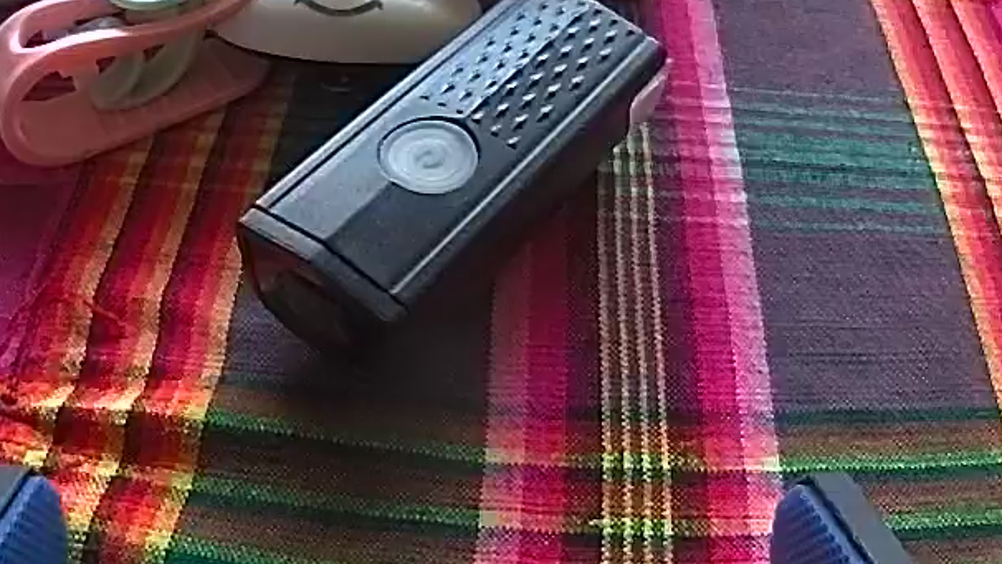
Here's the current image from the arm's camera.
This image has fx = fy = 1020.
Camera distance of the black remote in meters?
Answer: 0.125
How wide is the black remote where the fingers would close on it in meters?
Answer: 0.027
